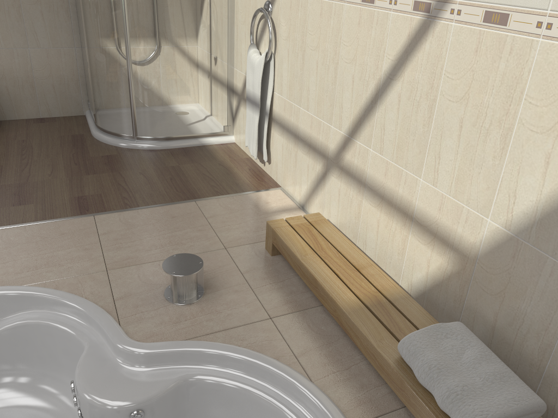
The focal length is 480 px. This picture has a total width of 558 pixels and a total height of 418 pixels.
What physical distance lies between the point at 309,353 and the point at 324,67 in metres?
1.23

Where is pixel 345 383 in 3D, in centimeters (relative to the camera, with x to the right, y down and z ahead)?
(20, 54, 148)

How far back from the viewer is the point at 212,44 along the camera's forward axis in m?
3.04

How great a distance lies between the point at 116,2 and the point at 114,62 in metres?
0.35

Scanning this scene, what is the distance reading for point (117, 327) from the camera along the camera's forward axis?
63.6 inches

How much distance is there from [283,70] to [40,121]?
2.05 meters

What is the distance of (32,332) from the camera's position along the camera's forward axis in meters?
1.77

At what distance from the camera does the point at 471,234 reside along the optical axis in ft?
4.85

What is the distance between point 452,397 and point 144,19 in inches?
102

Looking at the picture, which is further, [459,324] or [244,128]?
[244,128]

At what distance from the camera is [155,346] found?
155 cm

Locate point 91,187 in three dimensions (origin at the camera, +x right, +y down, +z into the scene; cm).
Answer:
(-101, -12, 261)

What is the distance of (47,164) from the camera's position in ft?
9.35

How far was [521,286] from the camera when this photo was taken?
1.34m

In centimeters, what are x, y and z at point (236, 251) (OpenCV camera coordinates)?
(-19, 18, 212)

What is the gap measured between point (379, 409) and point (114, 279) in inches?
43.1

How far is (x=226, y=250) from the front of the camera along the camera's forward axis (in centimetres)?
213

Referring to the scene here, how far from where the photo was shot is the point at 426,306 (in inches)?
67.8

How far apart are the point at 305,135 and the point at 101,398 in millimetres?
1478

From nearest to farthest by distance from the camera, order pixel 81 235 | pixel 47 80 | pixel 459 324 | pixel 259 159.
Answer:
pixel 459 324, pixel 81 235, pixel 259 159, pixel 47 80

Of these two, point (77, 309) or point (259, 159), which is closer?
point (77, 309)

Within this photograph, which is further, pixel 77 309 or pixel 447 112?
pixel 77 309

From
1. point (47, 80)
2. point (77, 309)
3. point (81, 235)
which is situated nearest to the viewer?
point (77, 309)
